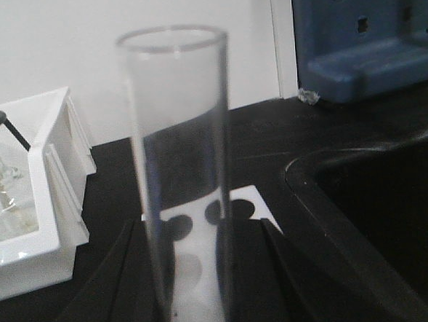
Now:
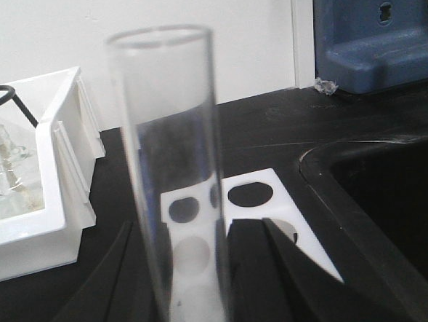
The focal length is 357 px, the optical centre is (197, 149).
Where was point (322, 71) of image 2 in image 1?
[304, 82]
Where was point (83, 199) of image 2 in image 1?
[76, 217]
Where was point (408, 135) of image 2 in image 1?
[387, 142]
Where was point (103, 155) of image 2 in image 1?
[94, 171]
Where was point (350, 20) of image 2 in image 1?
[329, 33]
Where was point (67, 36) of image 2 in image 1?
[55, 56]
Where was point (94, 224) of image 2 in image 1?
[87, 241]
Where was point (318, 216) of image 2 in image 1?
[304, 224]
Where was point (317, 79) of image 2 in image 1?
[300, 89]
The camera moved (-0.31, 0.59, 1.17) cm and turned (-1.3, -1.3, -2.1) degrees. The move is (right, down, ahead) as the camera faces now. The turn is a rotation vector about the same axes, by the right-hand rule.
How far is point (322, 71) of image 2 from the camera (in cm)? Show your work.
Same point in image 1: (304, 82)
Lens distortion: small
Corrected for the turn = (304, 82) rotated by (1.3, 1.3, 2.1) degrees = (316, 77)
Disparity in x = 316 - 322 = -6 px, too small to triangulate
Depth by eye ≈ 50.8 cm
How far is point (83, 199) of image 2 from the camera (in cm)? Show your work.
Same point in image 1: (76, 217)
Lens distortion: small
Corrected for the turn = (76, 217) rotated by (1.3, 1.3, 2.1) degrees = (83, 204)
Disparity in y = 204 - 199 = 5 px, too small to triangulate
Depth by eye ≈ 31.1 cm
